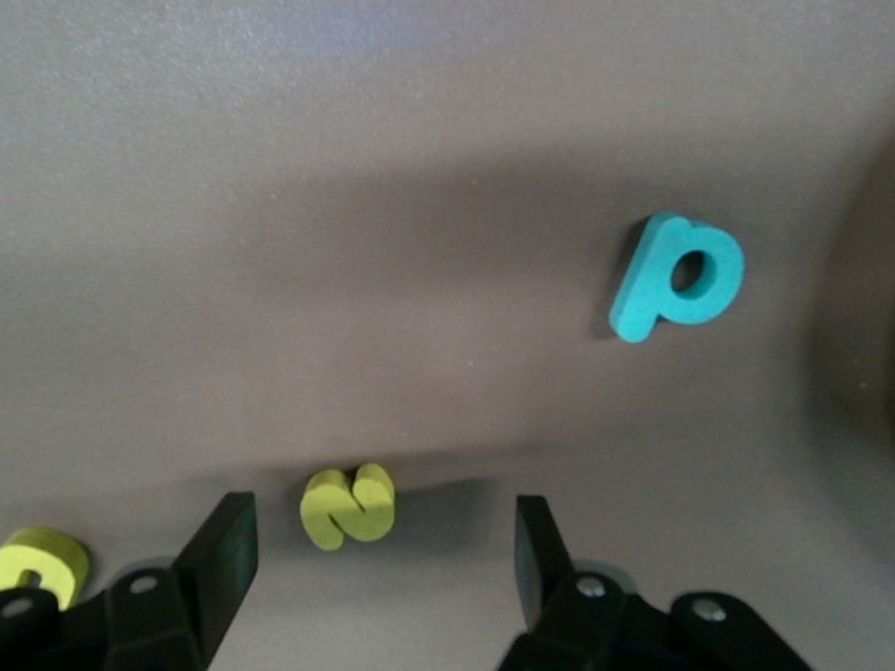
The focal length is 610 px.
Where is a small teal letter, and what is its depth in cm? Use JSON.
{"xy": [644, 297], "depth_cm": 14.5}
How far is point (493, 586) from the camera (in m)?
0.176
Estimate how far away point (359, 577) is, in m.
0.175
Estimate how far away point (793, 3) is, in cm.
13.5
